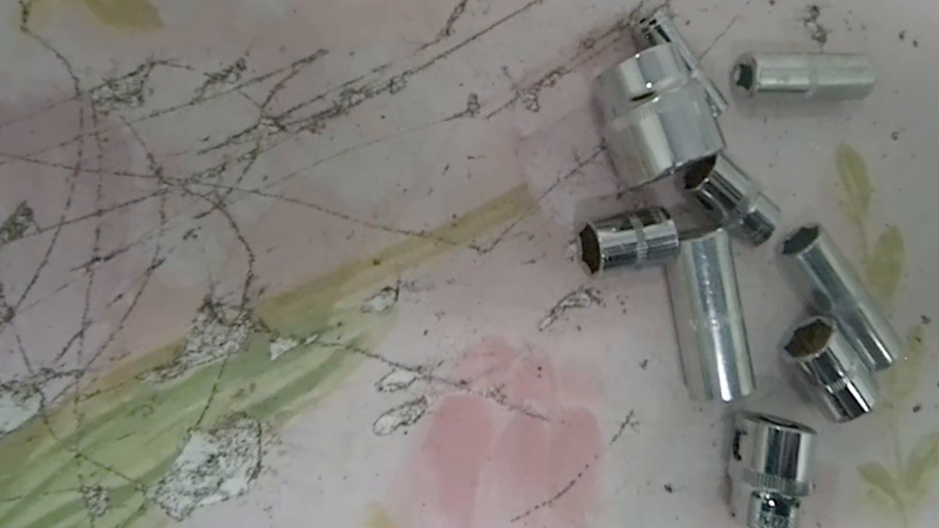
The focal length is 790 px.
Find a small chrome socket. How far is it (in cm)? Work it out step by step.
Pixel: (631, 241)
Edges: (580, 250), (677, 231)
Span in pixels = √((677 - 580)² + (250 - 231)²) = 99 px
True span ≈ 2.9 cm
Distance = focal length × true span / span in pixels = 790 × 2.9 / 99 = 23.1 cm
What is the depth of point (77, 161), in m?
0.195
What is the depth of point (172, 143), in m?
0.202
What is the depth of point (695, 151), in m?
0.215
